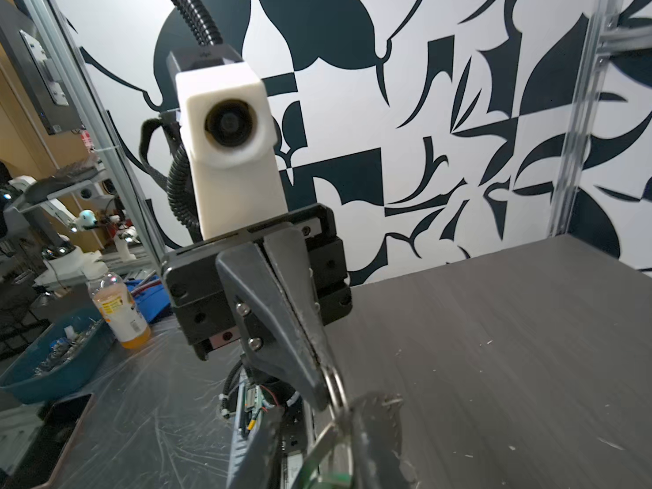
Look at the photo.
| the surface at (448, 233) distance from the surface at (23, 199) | 966 mm. |
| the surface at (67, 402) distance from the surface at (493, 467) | 745 mm. |
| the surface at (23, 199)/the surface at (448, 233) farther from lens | The surface at (448, 233). |
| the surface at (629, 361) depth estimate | 471 mm. |
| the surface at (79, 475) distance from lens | 444 mm. |
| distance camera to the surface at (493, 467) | 379 mm. |
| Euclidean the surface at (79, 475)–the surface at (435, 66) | 939 mm. |
